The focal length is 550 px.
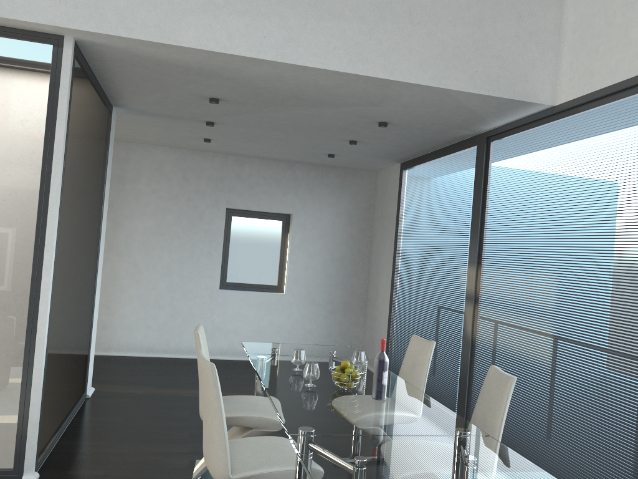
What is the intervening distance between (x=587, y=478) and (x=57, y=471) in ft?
10.9

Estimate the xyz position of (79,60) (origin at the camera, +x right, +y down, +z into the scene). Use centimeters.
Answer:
(-158, -118, 363)

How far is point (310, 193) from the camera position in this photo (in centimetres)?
757

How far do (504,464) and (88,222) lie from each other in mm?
3610

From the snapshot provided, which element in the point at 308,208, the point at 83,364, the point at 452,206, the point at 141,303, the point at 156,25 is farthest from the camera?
the point at 308,208

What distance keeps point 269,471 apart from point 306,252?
5058mm

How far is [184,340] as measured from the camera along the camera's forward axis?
718 cm

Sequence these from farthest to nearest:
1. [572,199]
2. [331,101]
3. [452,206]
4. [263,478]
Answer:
[452,206], [331,101], [572,199], [263,478]

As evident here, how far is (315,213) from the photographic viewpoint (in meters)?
7.58

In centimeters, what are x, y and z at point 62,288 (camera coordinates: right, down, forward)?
(-173, 33, 373)

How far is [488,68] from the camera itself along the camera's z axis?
3.87 metres

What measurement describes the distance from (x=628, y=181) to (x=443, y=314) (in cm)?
249

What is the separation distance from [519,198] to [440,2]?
5.28 ft

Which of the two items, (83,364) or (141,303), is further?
(141,303)

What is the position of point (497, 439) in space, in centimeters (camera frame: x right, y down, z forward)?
(88, 99, 274)

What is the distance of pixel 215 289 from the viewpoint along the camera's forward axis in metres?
7.27

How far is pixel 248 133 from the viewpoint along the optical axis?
587 cm

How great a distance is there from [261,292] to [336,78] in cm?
429

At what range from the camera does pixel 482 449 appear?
2.33m

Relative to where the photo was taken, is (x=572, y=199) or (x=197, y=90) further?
(x=197, y=90)

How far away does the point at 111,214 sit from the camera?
6980 mm

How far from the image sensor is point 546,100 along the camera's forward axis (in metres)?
3.97

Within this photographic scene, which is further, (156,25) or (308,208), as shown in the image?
(308,208)
